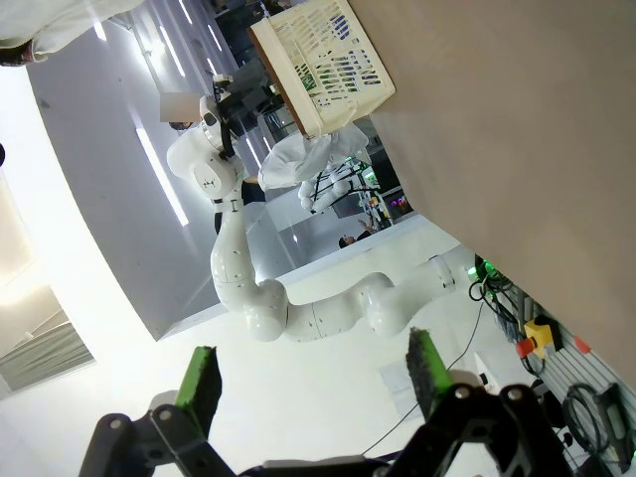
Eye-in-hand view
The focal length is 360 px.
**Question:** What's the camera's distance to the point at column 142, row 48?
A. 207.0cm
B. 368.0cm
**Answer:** B.

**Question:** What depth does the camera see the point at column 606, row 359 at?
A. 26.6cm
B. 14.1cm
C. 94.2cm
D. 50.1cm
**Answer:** A.

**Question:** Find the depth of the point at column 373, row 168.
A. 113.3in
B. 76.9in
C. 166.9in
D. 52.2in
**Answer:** A.

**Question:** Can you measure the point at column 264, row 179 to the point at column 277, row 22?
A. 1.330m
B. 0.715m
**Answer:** A.

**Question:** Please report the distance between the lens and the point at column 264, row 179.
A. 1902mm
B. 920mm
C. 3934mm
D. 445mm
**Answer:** A.

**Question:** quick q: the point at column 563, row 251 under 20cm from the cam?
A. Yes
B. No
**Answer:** B.

